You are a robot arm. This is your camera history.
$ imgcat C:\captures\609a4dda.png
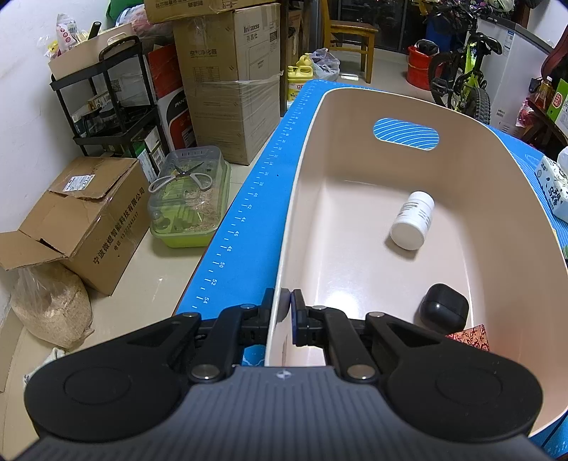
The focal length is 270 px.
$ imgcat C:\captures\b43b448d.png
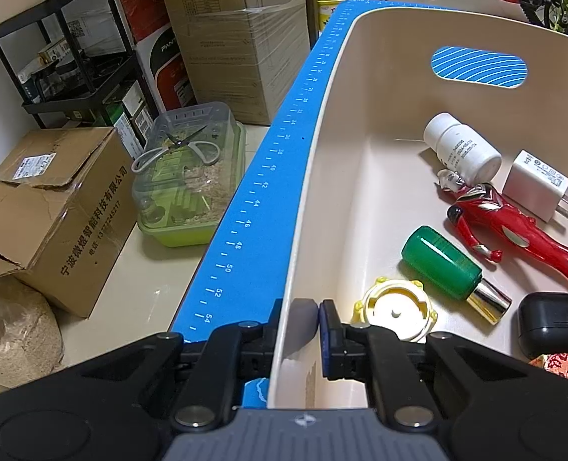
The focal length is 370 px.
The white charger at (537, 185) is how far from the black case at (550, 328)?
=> 10.6 cm
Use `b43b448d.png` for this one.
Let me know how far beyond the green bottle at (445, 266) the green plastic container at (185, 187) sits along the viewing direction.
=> 56.2 cm
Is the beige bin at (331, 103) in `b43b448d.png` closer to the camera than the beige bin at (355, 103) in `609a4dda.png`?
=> yep
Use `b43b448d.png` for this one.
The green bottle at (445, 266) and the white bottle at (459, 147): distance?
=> 10.1 cm
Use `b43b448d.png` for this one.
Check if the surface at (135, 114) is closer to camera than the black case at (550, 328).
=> nope
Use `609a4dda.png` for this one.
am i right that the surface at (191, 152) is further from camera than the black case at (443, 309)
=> yep
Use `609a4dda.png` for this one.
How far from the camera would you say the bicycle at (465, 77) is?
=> 72.7 cm
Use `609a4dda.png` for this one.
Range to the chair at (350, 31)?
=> 137.5 cm
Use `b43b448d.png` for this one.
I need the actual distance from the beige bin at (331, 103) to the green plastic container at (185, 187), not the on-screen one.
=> 64.8 cm
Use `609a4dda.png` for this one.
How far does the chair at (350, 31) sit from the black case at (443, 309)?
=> 187.9 cm
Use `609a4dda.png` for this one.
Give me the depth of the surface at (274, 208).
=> 29.3 cm
